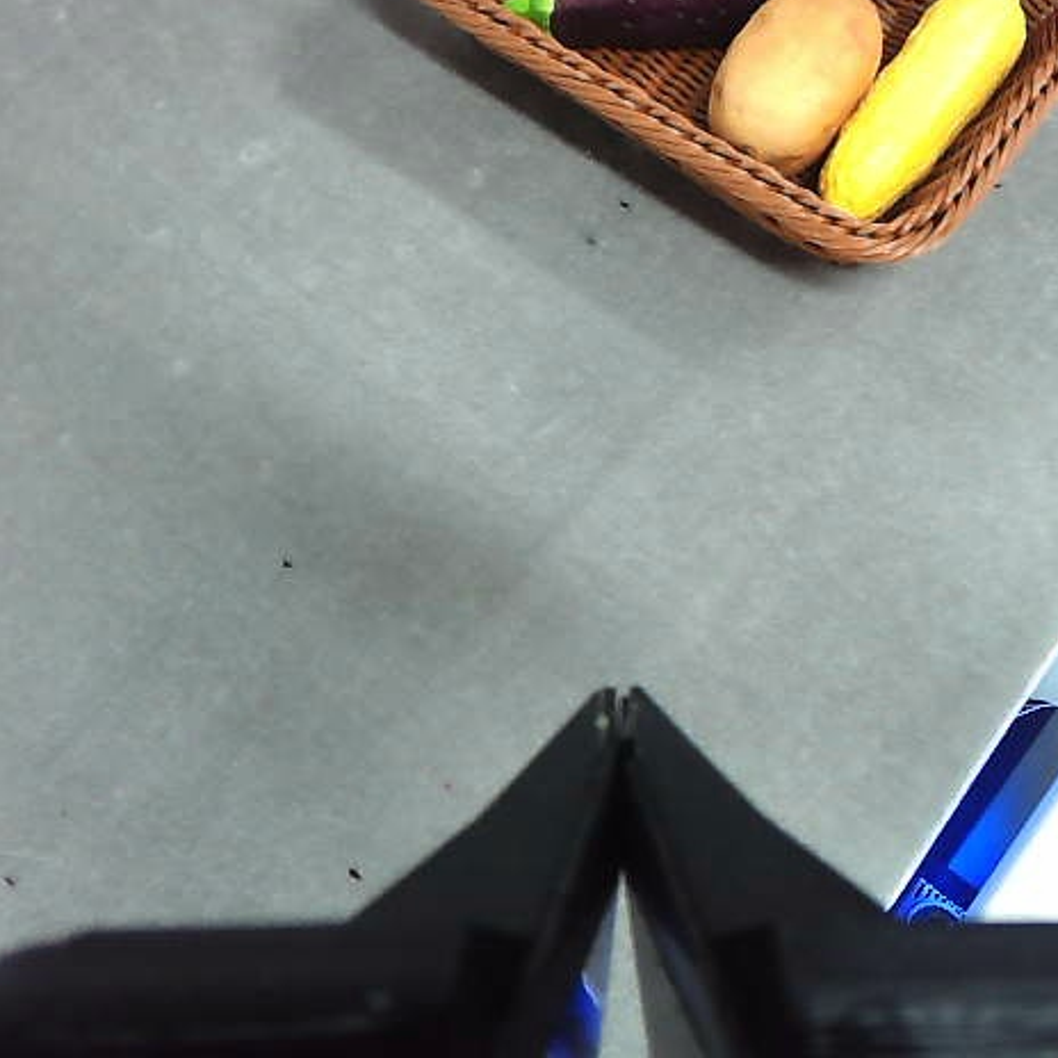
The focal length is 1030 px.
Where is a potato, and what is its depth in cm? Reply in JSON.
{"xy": [801, 64], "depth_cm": 42.2}
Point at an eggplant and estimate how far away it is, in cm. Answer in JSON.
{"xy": [625, 3], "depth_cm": 46.7}
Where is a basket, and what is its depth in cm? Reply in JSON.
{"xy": [664, 78], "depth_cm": 48.2}
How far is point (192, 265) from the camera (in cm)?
46.6
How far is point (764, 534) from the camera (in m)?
0.411
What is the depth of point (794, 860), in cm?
8.7
